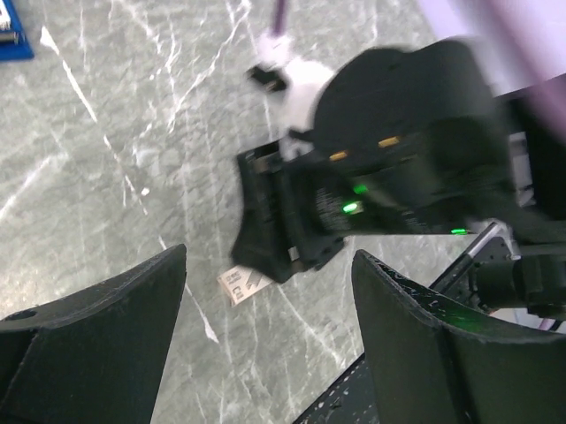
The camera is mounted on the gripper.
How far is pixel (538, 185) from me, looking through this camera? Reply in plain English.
From the viewpoint of this photo, pixel (538, 185) is 5.9 in away.
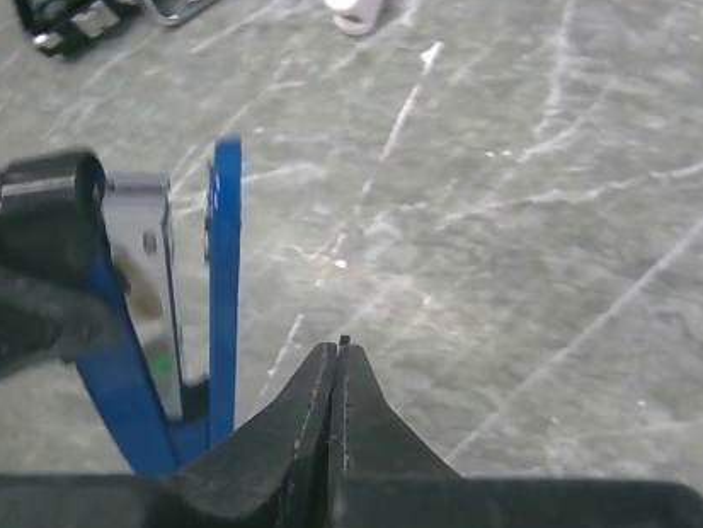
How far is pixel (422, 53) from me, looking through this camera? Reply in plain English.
From the viewpoint of this photo, pixel (422, 53) is 18.8 in away.
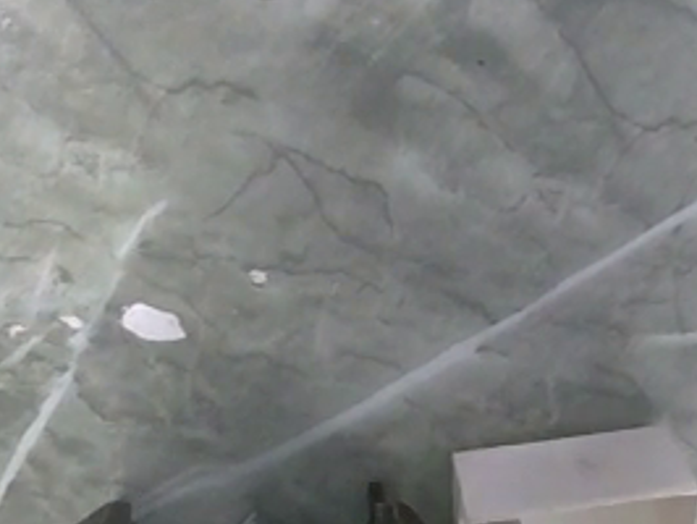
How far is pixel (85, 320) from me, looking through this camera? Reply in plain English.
From the viewpoint of this photo, pixel (85, 320) is 5.2 in away.
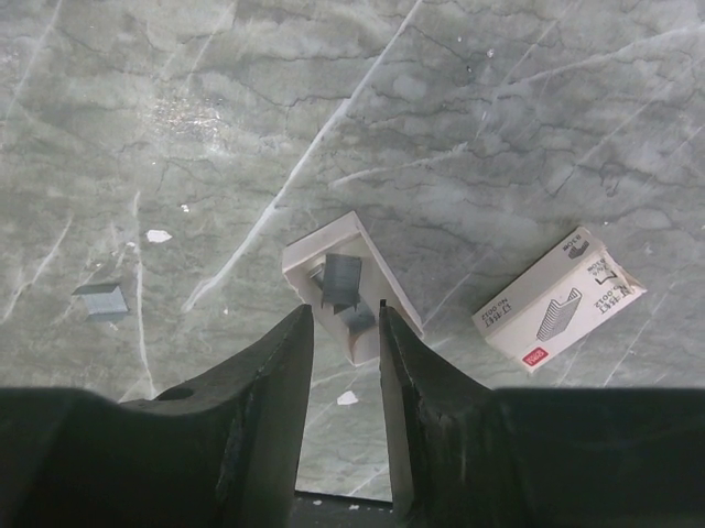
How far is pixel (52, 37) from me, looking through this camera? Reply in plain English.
From the viewpoint of this photo, pixel (52, 37) is 4.7 in away.
